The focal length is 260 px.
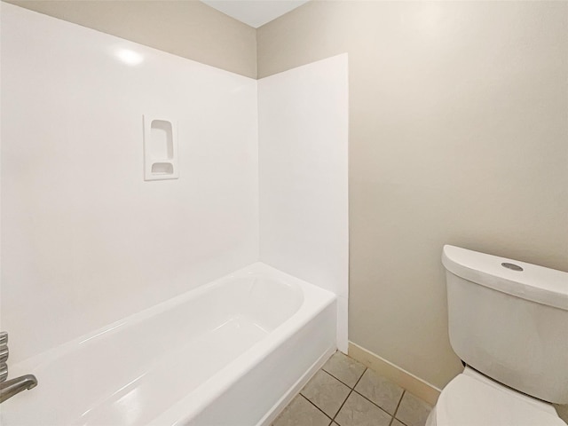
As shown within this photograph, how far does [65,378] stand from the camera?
1.19 metres

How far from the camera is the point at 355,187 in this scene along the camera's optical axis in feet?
5.05

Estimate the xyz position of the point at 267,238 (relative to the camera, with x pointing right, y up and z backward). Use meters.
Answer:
(-0.13, -0.21, -2.09)

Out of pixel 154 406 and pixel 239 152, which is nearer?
pixel 154 406

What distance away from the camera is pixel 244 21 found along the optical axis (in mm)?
1844

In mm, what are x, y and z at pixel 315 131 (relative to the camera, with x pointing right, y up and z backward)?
(203, 524, -1663)

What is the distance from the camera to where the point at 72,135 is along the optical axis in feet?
3.92

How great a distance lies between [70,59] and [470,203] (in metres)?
1.92

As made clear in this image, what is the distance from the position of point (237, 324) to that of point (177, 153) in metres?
1.25

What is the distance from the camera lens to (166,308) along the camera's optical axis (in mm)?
1564

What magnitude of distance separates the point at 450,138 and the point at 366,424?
1435 mm

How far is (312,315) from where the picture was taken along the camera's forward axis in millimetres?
1495

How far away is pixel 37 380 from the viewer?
1.10m

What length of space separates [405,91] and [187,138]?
1.26 metres

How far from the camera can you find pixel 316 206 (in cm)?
173

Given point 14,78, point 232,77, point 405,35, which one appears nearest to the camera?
point 14,78

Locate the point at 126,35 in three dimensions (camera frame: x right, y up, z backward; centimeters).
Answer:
(-81, 91, -132)

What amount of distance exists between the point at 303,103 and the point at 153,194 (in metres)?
1.10

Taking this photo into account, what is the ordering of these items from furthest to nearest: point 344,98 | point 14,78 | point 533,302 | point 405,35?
point 344,98 > point 405,35 > point 14,78 > point 533,302

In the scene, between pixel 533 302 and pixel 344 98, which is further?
pixel 344 98

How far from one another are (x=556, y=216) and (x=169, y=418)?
1594mm

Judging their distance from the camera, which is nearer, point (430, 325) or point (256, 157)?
point (430, 325)

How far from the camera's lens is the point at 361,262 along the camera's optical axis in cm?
158
